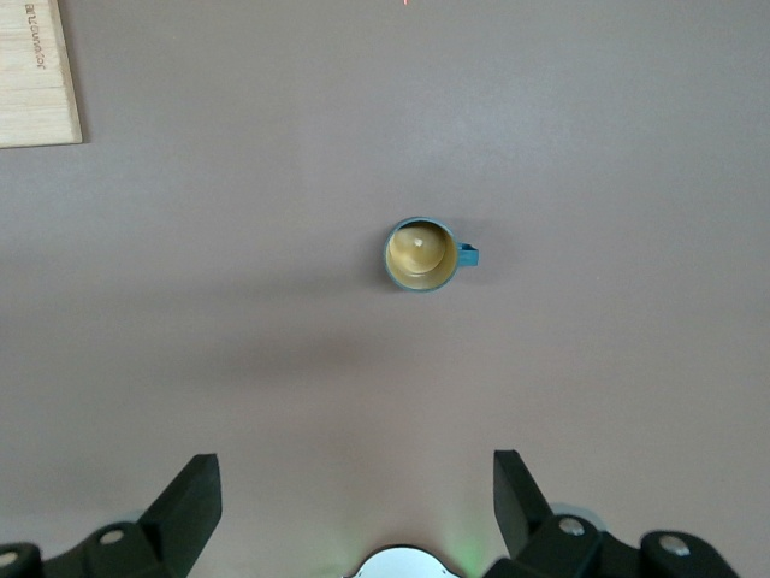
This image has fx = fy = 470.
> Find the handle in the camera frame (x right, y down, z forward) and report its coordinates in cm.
[9.4, -4.5, 55.8]
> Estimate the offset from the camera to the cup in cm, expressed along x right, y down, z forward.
[4.6, -4.5, 60.1]
